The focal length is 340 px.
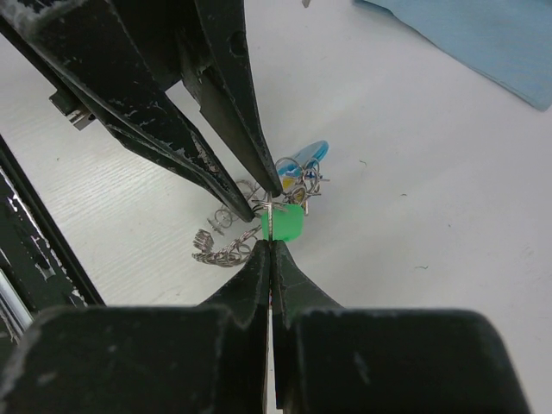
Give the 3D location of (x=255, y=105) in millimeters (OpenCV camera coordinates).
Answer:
(-8, -43, 141)

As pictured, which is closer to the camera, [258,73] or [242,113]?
[242,113]

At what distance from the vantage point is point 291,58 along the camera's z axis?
1.184 feet

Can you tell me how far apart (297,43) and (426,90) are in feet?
0.515

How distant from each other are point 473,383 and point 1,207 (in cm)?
40.0

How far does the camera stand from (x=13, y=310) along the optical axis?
315mm

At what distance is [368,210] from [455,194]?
0.108 m

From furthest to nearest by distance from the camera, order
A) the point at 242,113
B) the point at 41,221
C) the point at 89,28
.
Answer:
the point at 41,221, the point at 242,113, the point at 89,28

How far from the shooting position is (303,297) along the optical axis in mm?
84

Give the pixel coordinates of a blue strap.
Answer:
[310,158]

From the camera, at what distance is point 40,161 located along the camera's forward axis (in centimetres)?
32.4

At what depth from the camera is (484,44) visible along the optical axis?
1.242 ft

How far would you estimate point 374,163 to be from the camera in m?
0.372

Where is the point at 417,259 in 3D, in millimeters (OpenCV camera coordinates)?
(159, 57, 377)

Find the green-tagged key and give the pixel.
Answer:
(285, 224)

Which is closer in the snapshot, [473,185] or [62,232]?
[62,232]

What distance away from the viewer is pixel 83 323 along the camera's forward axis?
0.033m

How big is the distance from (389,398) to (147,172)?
0.343 metres

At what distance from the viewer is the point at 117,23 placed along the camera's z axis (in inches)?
3.42

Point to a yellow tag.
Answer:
(287,183)
